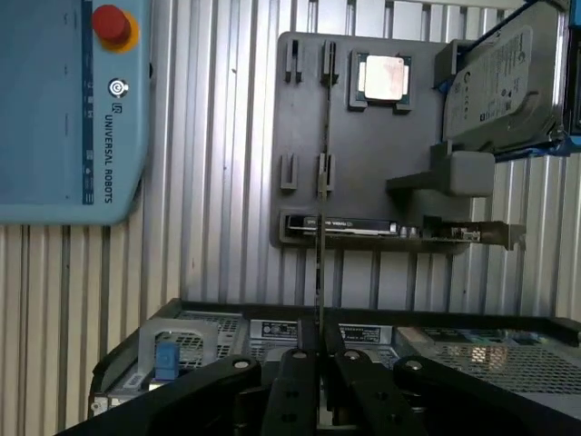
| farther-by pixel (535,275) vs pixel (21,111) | 6.5 cm |
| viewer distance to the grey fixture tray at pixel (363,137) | 36.2 cm |
